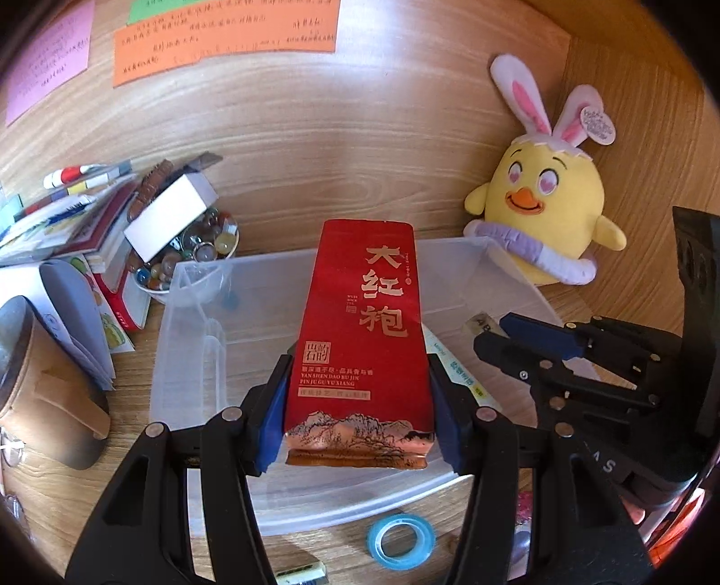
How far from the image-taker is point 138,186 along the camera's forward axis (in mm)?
176

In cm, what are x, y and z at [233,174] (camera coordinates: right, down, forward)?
(-12.3, -11.3, 23.1)

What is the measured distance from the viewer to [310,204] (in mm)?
282

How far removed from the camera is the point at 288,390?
0.094 meters

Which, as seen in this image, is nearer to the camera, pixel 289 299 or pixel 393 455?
pixel 393 455

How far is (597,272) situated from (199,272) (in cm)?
43.7

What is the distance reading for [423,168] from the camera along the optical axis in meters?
0.294

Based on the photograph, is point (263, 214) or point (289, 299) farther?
point (263, 214)

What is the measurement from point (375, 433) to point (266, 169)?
247mm

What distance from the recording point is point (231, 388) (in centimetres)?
18.0

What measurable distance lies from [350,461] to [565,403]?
0.086 meters

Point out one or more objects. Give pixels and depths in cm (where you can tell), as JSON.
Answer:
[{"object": "red tea packet", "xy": [364, 315], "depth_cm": 12.2}, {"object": "white box", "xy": [171, 215], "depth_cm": 16.7}, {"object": "clear plastic bin", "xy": [180, 360]}, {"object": "blue tape roll", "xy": [400, 537]}, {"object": "yellow plush chick", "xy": [539, 212], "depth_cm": 22.8}, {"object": "brown canister", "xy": [41, 387]}]

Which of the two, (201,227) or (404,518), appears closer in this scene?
(404,518)

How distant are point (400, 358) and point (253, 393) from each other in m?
0.058

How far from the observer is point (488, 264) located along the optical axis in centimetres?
23.1

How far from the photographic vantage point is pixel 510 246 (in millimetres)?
240

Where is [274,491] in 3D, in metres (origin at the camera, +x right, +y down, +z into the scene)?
(-0.054, 0.126, 0.134)

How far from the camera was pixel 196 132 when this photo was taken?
7.40 inches
